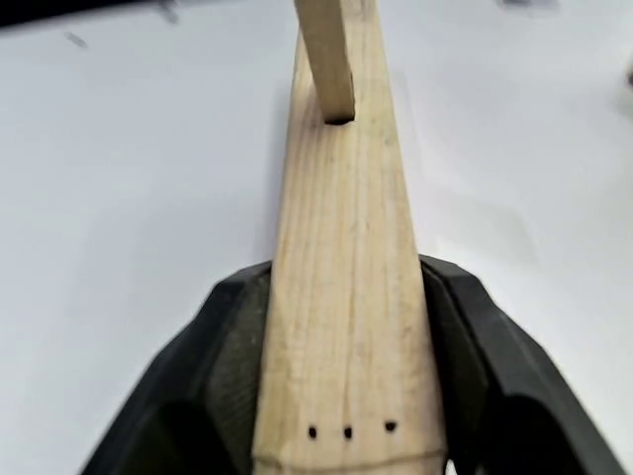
Ranking point <308, 242> and point <328, 444> by depth, the farther comes out as point <308, 242>.
Seen from the camera, of point <409, 342> and point <335, 171> the further one is point <335, 171>.
In this image, the depth of point <333, 265> is roughly 3.1 in.
The real-world distance between point <409, 342> and point <308, 242> is approximately 1.5 in.
The picture puts point <338, 402> at a depth of 2.6 in.
The estimated distance from point <296, 458> to point <328, 444> is 0.3 in.
In camera coordinates, point <296, 458> has a depth of 2.4 in.
